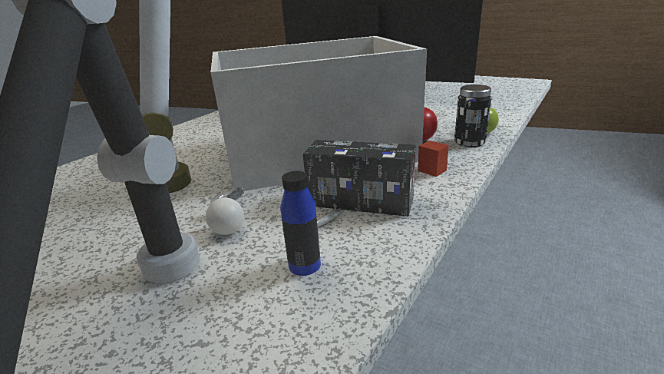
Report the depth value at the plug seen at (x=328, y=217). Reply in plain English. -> From where the picture was taken, the plug seen at (x=328, y=217) is about 23.8 inches away.
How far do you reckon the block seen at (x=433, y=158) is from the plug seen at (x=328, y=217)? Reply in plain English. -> The distance separating the block seen at (x=433, y=158) and the plug seen at (x=328, y=217) is roughly 9.7 inches.
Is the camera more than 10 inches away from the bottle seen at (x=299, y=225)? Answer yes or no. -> Yes
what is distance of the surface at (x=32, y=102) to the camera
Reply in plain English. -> In this image, the depth of the surface at (x=32, y=102) is roughly 11.3 inches.
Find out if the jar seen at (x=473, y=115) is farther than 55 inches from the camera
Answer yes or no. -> No
